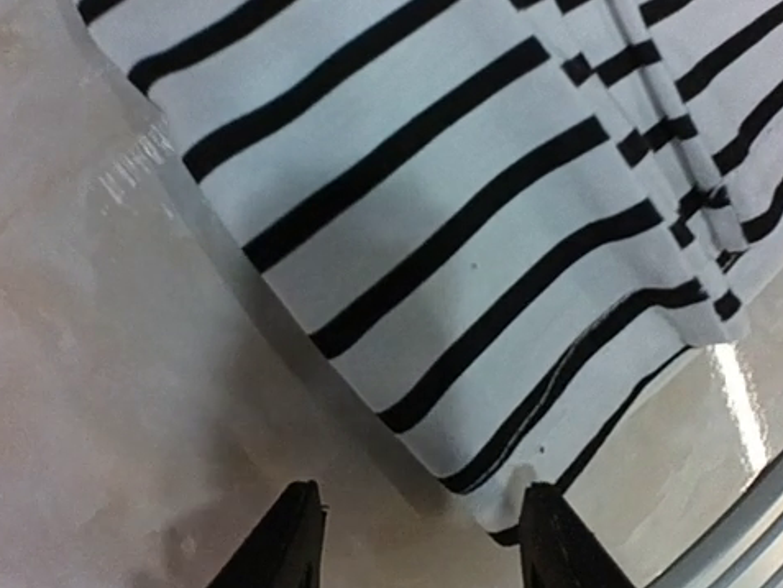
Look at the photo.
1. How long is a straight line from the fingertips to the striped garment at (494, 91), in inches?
Straight-line range from the fingertips to the striped garment at (494, 91): 3.1 inches.
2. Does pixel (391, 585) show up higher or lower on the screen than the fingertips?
Pixel (391, 585) is lower in the picture.
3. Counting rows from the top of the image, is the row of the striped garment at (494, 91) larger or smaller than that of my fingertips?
The row number is smaller for the striped garment at (494, 91).
